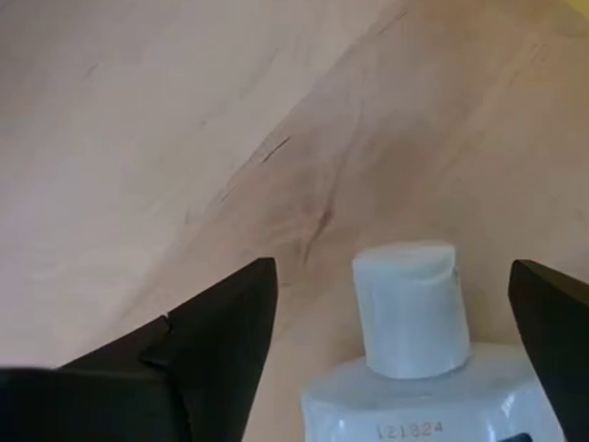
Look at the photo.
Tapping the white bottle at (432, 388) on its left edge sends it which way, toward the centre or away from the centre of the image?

away from the centre

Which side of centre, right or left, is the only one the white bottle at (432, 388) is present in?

right

